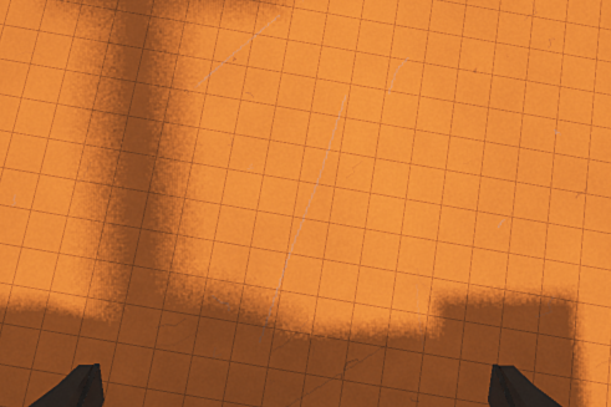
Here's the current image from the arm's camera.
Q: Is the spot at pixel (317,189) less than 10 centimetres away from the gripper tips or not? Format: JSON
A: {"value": true}
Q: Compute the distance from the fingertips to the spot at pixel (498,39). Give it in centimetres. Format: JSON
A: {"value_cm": 9.9}
